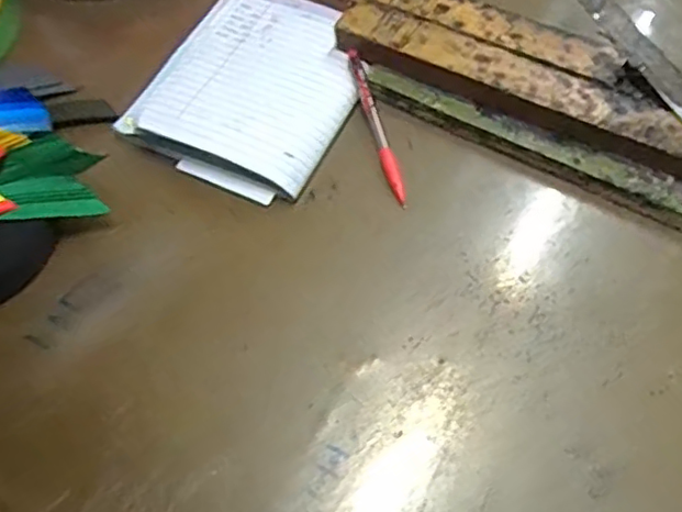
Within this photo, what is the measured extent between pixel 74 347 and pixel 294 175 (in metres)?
0.184

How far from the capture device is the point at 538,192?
1.528ft

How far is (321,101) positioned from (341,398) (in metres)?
0.230

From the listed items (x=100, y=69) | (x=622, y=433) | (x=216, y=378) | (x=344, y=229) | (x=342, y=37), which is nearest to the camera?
(x=622, y=433)

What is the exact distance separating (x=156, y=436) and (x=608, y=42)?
41.8cm

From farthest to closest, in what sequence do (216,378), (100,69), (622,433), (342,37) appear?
(100,69) → (342,37) → (216,378) → (622,433)

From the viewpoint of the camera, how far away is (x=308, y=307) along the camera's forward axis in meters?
0.441

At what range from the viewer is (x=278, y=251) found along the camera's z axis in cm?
46.3

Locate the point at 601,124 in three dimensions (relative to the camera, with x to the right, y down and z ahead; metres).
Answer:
(0.187, -0.094, 0.449)

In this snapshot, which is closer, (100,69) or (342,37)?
(342,37)

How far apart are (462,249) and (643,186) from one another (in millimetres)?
140

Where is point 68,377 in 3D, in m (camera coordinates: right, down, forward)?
(-0.167, 0.077, 0.432)

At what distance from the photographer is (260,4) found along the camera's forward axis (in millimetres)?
556

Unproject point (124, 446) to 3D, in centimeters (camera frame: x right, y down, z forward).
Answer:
(-12.7, 11.5, 40.5)

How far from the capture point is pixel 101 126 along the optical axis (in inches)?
21.13

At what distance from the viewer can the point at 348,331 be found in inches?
16.88

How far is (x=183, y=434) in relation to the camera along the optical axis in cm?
40.6

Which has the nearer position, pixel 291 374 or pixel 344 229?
pixel 291 374

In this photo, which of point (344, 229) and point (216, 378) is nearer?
point (216, 378)

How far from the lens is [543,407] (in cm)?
39.0

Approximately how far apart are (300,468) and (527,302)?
0.182 m

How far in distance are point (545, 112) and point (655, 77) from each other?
0.086 meters

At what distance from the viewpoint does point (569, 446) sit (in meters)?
0.375
